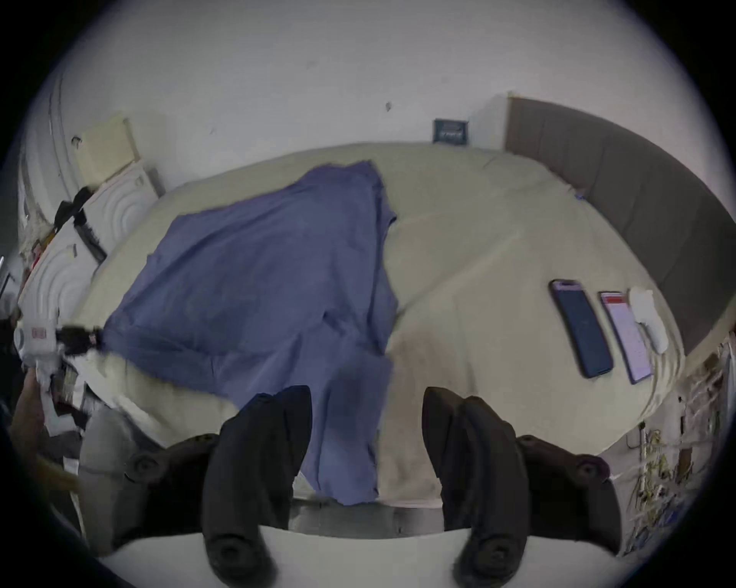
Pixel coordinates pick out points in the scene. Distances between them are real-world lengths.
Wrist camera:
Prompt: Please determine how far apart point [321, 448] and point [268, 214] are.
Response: around 417 millimeters

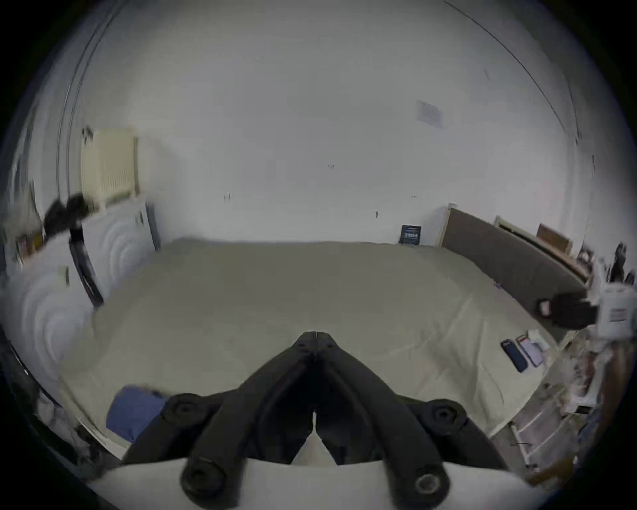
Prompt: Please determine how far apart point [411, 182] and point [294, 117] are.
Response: around 869 millimeters

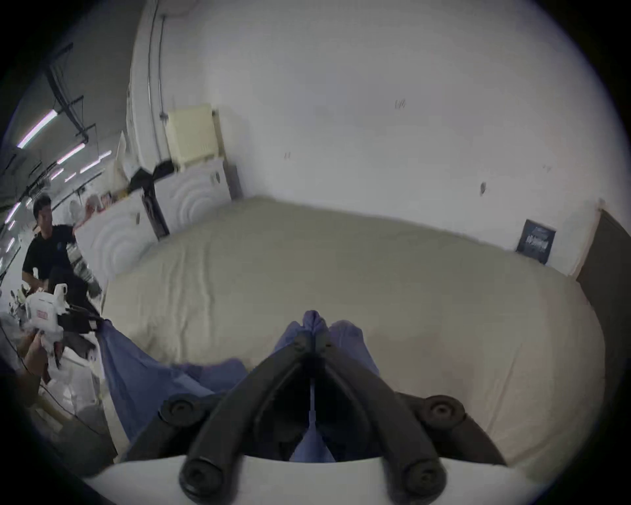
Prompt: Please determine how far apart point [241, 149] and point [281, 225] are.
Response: around 899 millimeters

